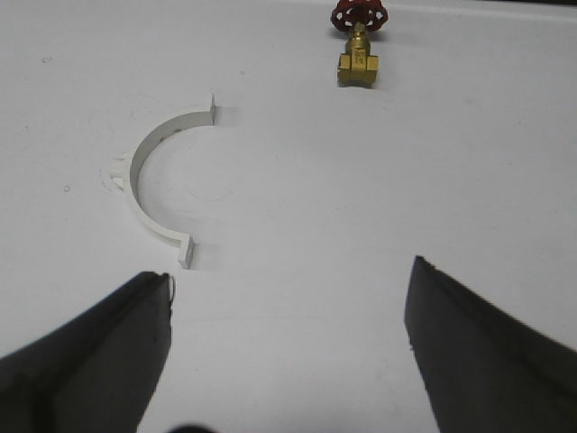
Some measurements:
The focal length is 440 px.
Say whether the point at column 55, row 312 sits closer to the lens than the point at column 489, row 61 does.
(A) No (B) Yes
(B) Yes
How far back from the lens is the point at column 459, row 130?
(A) 10.0 centimeters (B) 5.0 centimeters (C) 39.5 centimeters (D) 19.9 centimeters
(C) 39.5 centimeters
What distance separates the point at column 280, row 305 from the camera?
(A) 19.1 centimeters (B) 32.6 centimeters
(B) 32.6 centimeters
Checking: how far is the point at column 132, row 54 from my camera right now?
(A) 21.1 centimeters (B) 10.6 centimeters (C) 83.1 centimeters (D) 41.9 centimeters
(D) 41.9 centimeters
As seen in the photo, which lies farther from the camera: the point at column 370, row 253 or the point at column 528, row 51?
(A) the point at column 528, row 51 (B) the point at column 370, row 253
(A) the point at column 528, row 51
